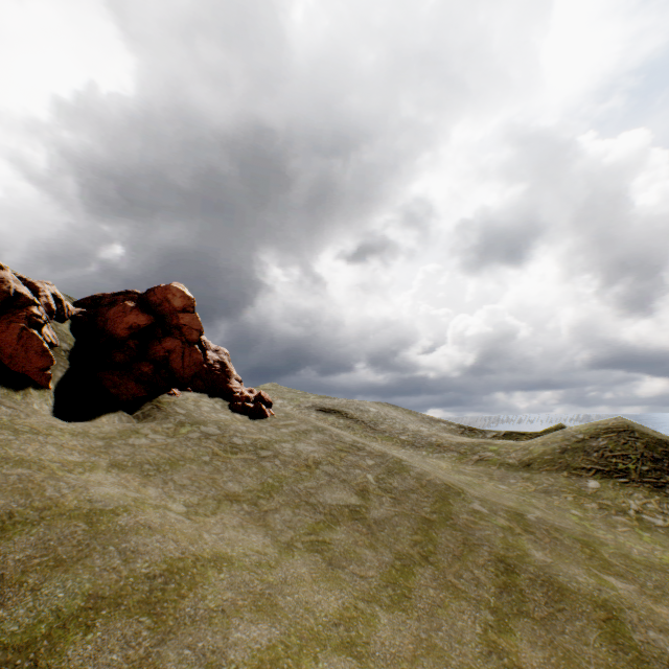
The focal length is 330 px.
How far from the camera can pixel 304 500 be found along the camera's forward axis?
1475 cm

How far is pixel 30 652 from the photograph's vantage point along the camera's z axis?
5.69m

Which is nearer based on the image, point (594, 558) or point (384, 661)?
point (384, 661)

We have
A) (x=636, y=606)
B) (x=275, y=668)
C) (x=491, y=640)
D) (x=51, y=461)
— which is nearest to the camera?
(x=275, y=668)

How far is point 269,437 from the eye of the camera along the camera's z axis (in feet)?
66.3

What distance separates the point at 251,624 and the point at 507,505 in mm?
16498

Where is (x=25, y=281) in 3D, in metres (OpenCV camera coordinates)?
(-17.46, -2.98, 18.91)

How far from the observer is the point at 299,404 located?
172 ft

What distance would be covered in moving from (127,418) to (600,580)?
23.0 m

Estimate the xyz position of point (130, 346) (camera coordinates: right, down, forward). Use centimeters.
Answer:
(-1390, 82, 2275)

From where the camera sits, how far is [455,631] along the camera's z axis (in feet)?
31.7

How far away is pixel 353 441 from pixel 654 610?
586 inches

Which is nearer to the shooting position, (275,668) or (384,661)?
(275,668)

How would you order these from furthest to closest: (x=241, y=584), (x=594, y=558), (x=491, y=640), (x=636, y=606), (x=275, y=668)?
(x=594, y=558) > (x=636, y=606) > (x=491, y=640) > (x=241, y=584) > (x=275, y=668)

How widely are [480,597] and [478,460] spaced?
23.7m

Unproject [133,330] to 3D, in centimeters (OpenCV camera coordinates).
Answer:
(-1388, -25, 2308)

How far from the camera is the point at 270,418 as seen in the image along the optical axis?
23.8 meters

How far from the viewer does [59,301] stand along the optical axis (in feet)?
66.5

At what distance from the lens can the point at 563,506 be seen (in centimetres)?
2233

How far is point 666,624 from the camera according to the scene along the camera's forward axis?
37.0 ft

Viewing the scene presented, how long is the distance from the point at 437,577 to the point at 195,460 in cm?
1102

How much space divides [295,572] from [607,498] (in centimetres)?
2542

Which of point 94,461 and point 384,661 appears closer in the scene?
point 384,661
